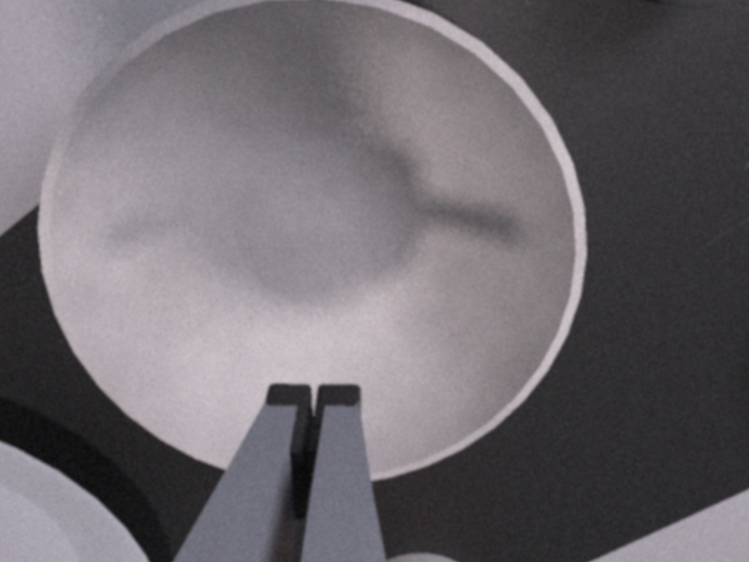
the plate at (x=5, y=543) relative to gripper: left: 16.2 cm / down: 16.7 cm / forward: 10.4 cm
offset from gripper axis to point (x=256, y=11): left: 1.9 cm / up: 6.2 cm
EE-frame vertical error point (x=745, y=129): up: 2.3 cm
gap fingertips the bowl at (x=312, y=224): 11.4 cm
